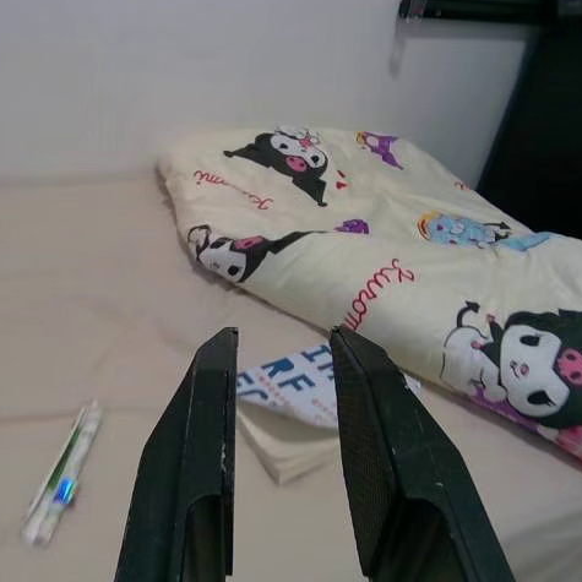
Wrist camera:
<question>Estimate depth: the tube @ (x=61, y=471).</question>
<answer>48.0 centimeters</answer>
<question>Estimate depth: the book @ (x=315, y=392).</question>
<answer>57.4 centimeters</answer>
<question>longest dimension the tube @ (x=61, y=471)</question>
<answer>14.6 centimeters</answer>
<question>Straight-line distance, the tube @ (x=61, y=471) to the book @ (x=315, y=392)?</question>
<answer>28.1 centimeters</answer>
